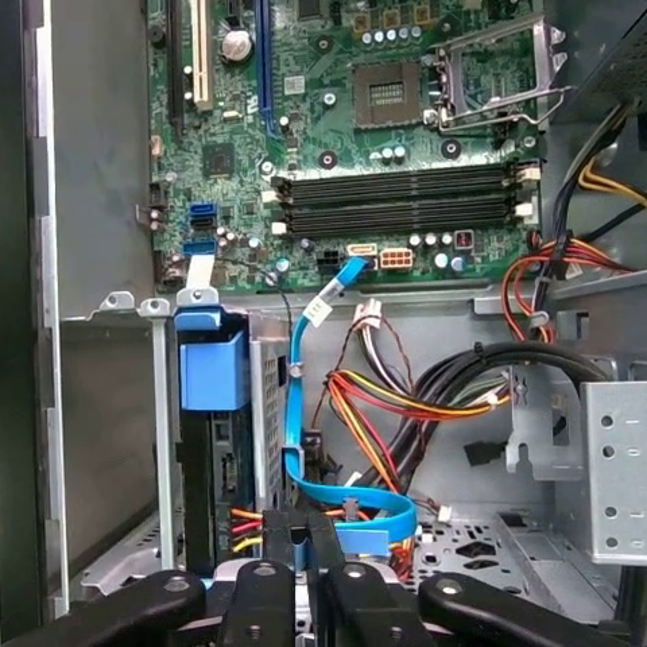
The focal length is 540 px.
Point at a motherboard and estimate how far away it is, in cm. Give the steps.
Position in the image: (328, 131)
Edges: (151, 146), (539, 146)
Size in pixels = 539 − 151 = 388 px
Physical size ≈ 24.4 cm
Depth = focal length × physical size ÷ size in pixels = 540 × 24.4 ÷ 388 = 34.0 cm
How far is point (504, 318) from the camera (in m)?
0.33
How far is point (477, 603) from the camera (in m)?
0.10
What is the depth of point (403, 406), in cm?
27.3
